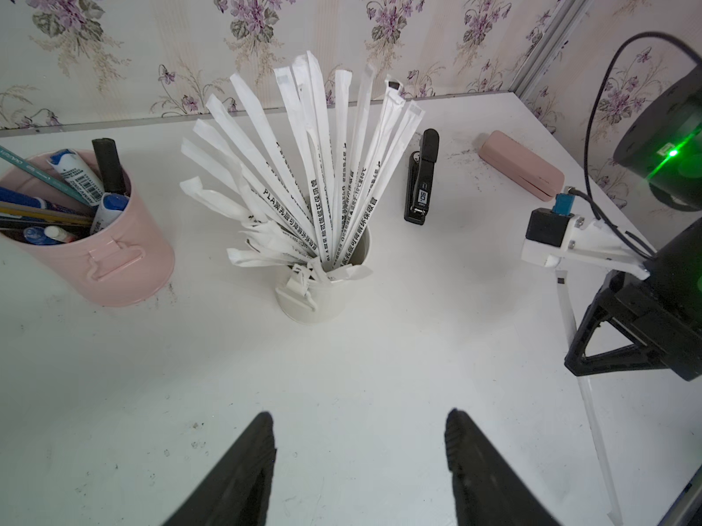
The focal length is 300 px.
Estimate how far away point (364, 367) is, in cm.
34.1
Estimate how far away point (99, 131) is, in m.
0.406
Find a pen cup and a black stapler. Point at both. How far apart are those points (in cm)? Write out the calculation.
Pen cup: pixel (117, 265), depth ≈ 26.0 cm
Black stapler: pixel (421, 163), depth ≈ 46.2 cm
Difference in the image plane ≈ 33.8 cm
Depth difference = 46.2 − 26.0 = 20.2 cm
Total distance = √(difference in the image plane² + depth difference²) = √(33.8² + 20.2²) = 39.4 cm
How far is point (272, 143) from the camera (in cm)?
23.4
